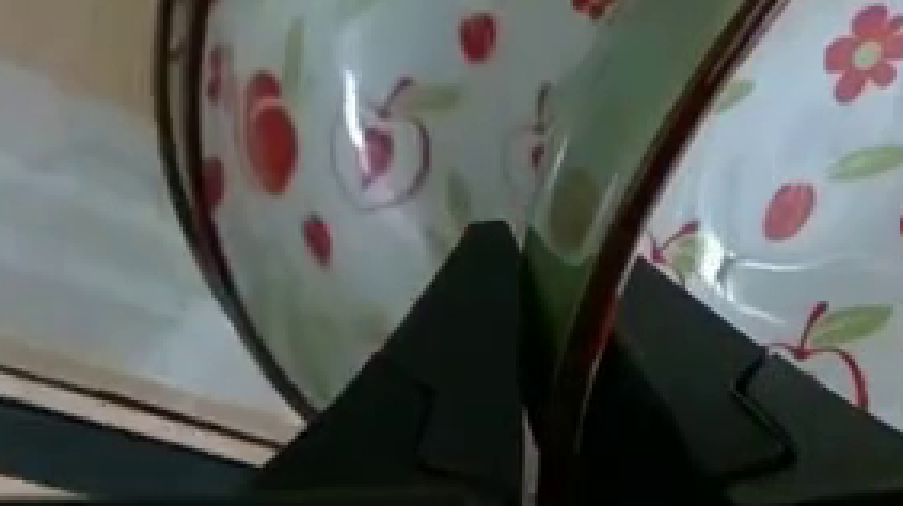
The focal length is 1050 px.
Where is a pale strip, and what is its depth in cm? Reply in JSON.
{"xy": [49, 254], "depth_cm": 17.8}
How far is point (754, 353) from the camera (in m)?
0.07
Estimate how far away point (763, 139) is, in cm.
12.9
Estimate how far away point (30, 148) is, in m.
0.17
